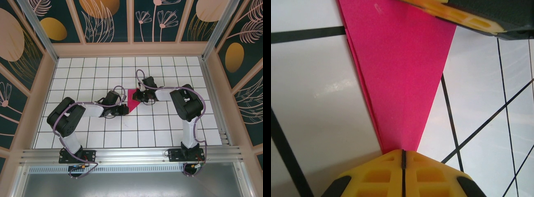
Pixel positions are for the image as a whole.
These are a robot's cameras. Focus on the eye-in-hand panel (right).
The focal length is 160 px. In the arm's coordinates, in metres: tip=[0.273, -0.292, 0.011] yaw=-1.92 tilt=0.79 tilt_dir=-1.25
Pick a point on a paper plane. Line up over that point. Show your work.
Paper plane: pixel (398, 70)
Spot straight below the gripper: (400, 156)
Offset right in the image ~ -0.003 m
Offset up in the image ~ 0.051 m
Image right, in the arm's axes = (cos(yaw), sin(yaw)) = (cos(-1.92), sin(-1.92)) = (-0.342, -0.940)
Image up, in the arm's axes = (-sin(yaw), cos(yaw)) = (0.940, -0.342)
Move = offset right * image right + offset up * image up = -0.003 * (-0.342, -0.940) + 0.051 * (0.940, -0.342) = (0.049, -0.015) m
Goal = tip + move = (0.273, -0.292) + (0.049, -0.015) = (0.322, -0.307) m
Length of the move = sqrt(0.049**2 + (-0.015)**2) = 0.051 m
Lined up before moving (within 0.02 m)? 0.051 >= 0.02, so no
